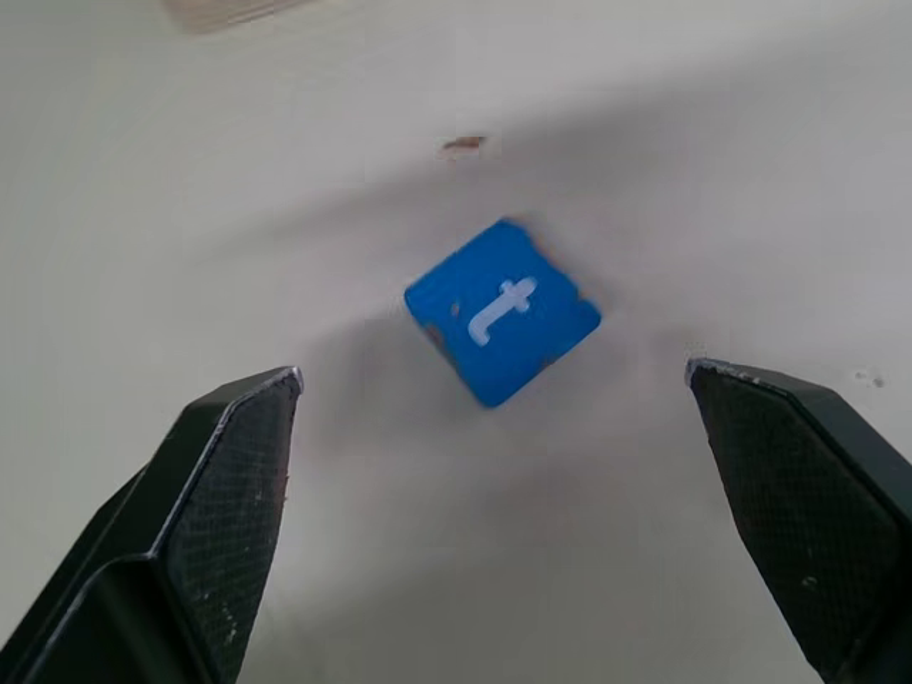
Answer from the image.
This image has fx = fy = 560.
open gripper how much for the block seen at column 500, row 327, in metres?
0.029m.
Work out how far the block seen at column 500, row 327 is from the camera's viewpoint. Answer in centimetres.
11.3cm.
